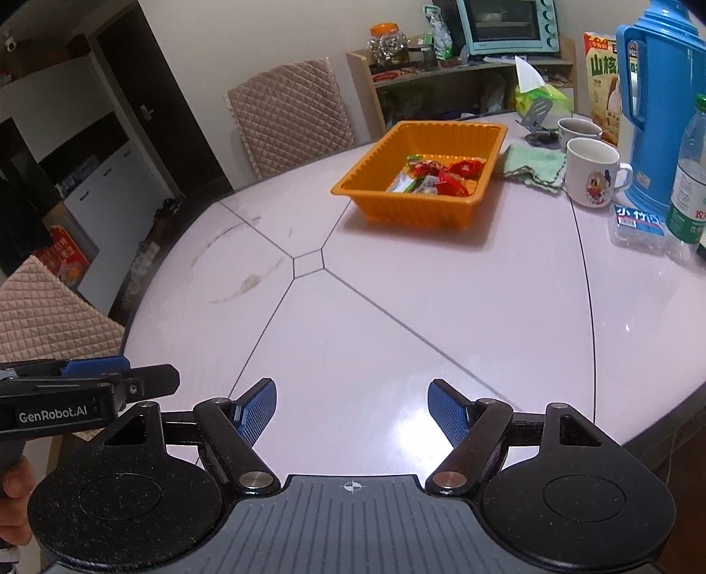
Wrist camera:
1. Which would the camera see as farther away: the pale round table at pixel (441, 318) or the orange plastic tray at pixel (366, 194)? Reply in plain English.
The orange plastic tray is the more distant one.
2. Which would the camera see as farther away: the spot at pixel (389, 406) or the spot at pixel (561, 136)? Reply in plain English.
The spot at pixel (561, 136) is the more distant one.
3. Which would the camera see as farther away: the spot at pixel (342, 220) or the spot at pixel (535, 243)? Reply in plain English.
The spot at pixel (342, 220) is the more distant one.
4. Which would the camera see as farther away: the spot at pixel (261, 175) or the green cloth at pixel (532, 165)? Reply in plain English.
The spot at pixel (261, 175) is the more distant one.
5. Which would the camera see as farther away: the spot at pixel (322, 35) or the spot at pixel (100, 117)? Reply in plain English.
The spot at pixel (100, 117) is the more distant one.
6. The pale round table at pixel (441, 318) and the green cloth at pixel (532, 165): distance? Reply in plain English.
My estimate is 31.6 centimeters.
